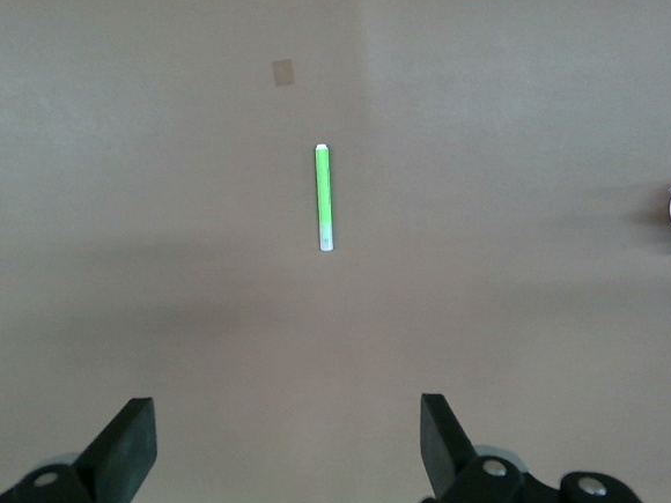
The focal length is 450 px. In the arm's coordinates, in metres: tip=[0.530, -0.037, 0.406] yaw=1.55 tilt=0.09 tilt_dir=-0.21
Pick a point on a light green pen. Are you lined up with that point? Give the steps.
Light green pen: at (321, 150)
Spot straight below the gripper: (315, 224)
Offset right in the image ≈ 0.009 m
Offset up in the image ≈ 0.093 m
Image right, in the arm's axes = (cos(yaw), sin(yaw)) = (cos(1.55), sin(1.55)) = (0.021, 1.000)
Image up, in the arm's axes = (-sin(yaw), cos(yaw)) = (-1.000, 0.021)
Move = offset right · image right + offset up · image up = 0.009 · (0.021, 1.000) + 0.093 · (-1.000, 0.021) = (-0.093, 0.011) m
Goal = tip + move = (0.530, -0.037) + (-0.093, 0.011) = (0.437, -0.026) m
Distance to move = √((-0.093)² + 0.011²) = 0.094 m
Lined up (within 0.02 m)? 0.094 ≥ 0.02, so no
